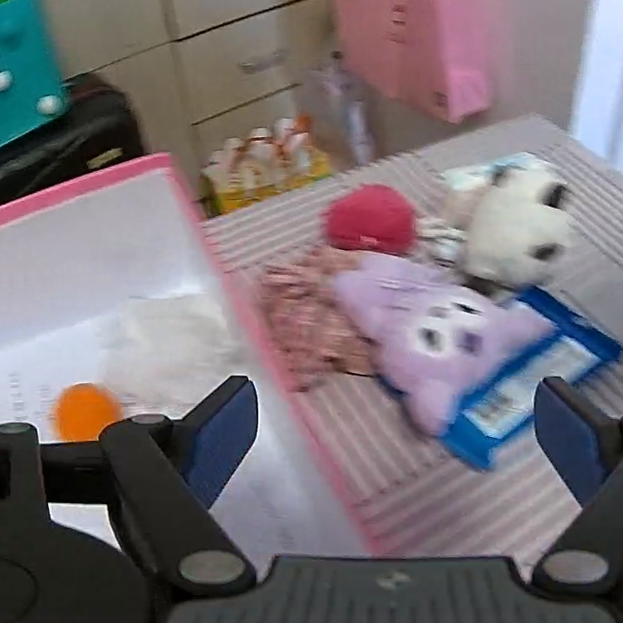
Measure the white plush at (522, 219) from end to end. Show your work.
Actual span ≈ 8.0 cm
Edges: (505, 286), (536, 168)
Span in the image = sqrt((536 - 505)^2 + (286 - 168)^2) = 122 px
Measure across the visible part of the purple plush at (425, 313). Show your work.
Actual span ≈ 9.9 cm
Edges: (368, 254), (487, 377)
Span in the image = sqrt((487 - 368)^2 + (377 - 254)^2) = 171 px
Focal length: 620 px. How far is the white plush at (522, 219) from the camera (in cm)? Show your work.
Distance = focal length * actual span / span in the image = 620 * 8.0 / 122 = 40.7 cm
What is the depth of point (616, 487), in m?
0.079
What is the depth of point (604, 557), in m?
0.060
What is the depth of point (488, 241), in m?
0.398
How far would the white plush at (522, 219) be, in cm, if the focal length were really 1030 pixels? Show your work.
Distance = focal length * actual span / span in the image = 1030 * 8.0 / 122 = 67.5 cm
